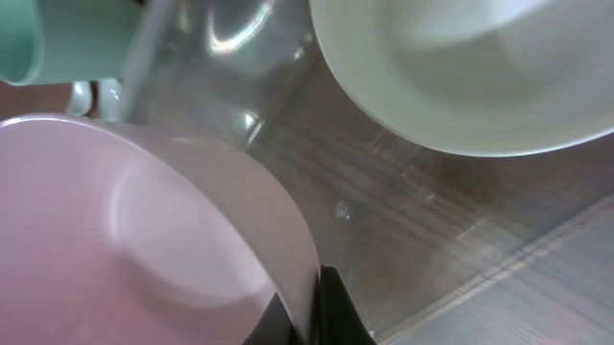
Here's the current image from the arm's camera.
How far away from the viewer does the surface at (x=236, y=34) sit? 208 millimeters
More than 400 millimeters between the camera and the surface at (x=132, y=45)? Yes or no? no
Do you think the surface at (x=200, y=219) or the surface at (x=274, y=146) is closer to the camera? the surface at (x=200, y=219)
Does the surface at (x=417, y=325) sit beyond the 300 millimeters mark from the camera? Yes or no? no
Not the pixel distance, the real one: how far is the surface at (x=236, y=34) from the surface at (x=297, y=56)? 50 millimeters
Estimate the camera's range to the surface at (x=322, y=201). 205 millimeters
